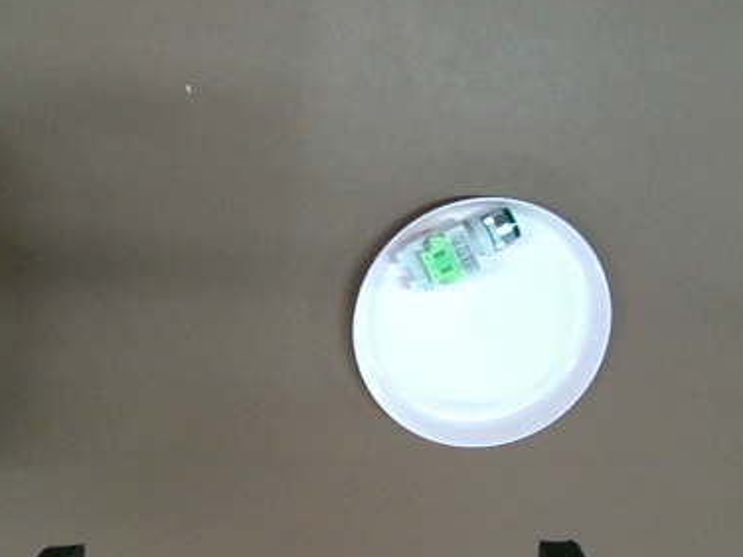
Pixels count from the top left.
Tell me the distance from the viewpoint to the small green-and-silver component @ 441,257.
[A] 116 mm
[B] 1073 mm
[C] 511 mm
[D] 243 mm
[C]
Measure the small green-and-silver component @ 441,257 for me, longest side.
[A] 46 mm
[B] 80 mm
[B]
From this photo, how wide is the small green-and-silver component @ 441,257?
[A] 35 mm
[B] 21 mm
[A]
